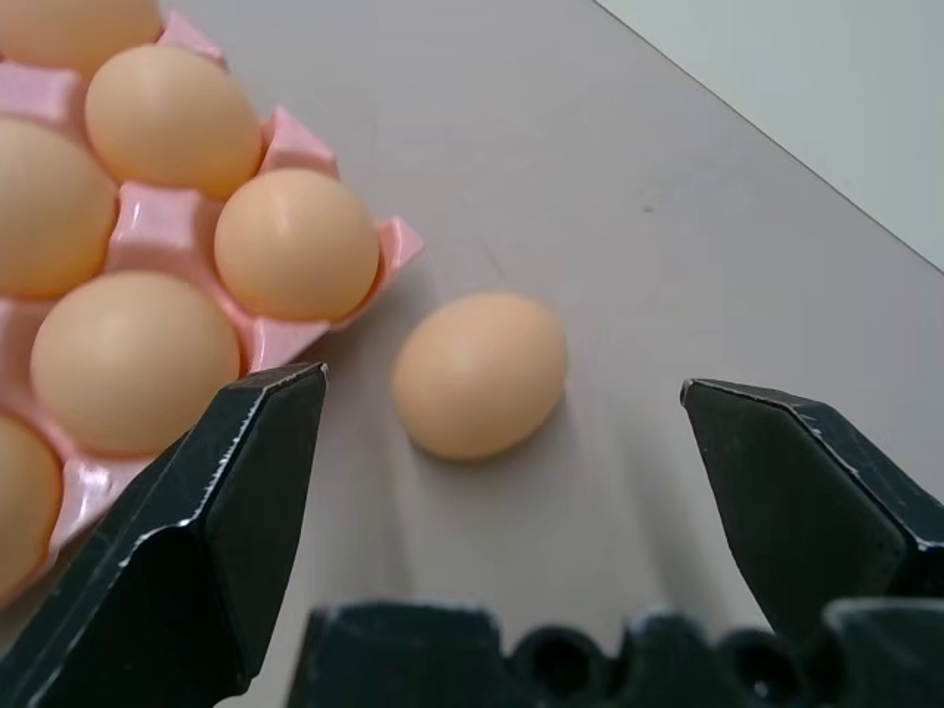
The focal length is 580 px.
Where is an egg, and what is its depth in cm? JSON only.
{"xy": [480, 372], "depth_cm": 13.3}
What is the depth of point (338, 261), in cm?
13.6
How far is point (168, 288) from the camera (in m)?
0.119
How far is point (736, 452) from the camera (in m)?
0.085
